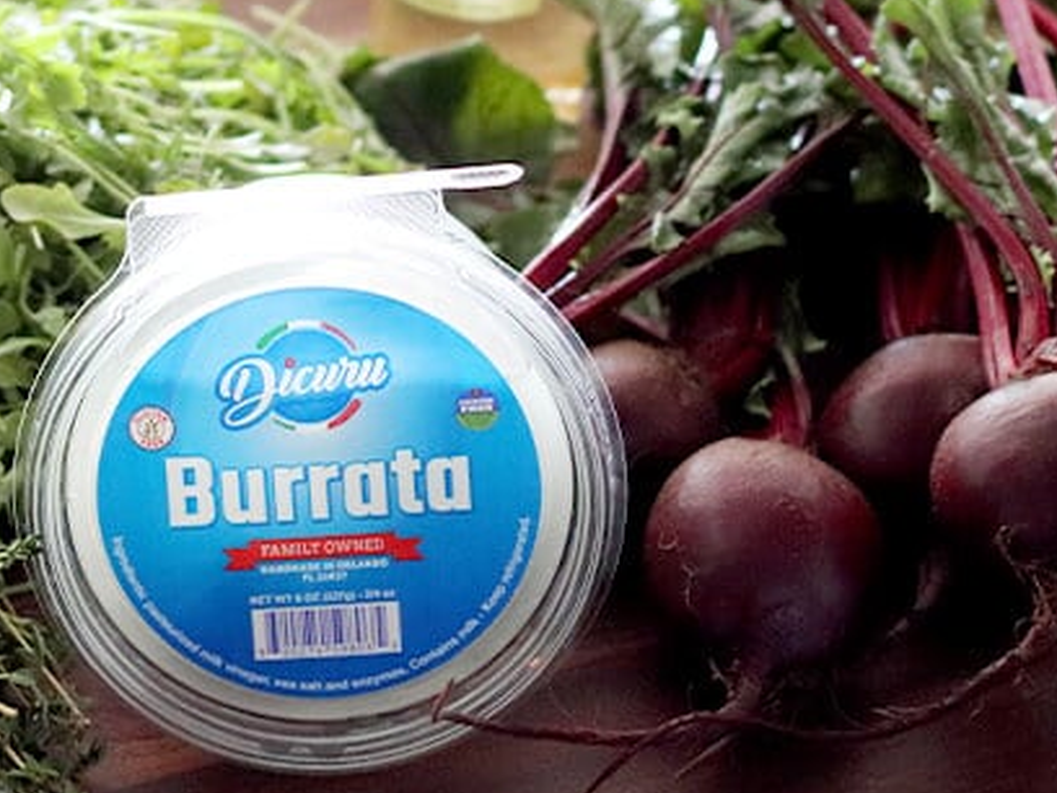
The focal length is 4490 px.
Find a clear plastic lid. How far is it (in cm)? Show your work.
Pixel: (319, 472)
Edge pixels: (239, 190), (400, 758)
Span in the image = √((400 − 239)² + (758 − 190)²) = 590 px
True span ≈ 11.4 cm
Depth = focal length × true span / span in the image = 4490 × 11.4 / 590 = 86.8 cm
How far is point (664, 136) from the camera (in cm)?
95.3
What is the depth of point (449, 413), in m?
0.863
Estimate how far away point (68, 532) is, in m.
0.867
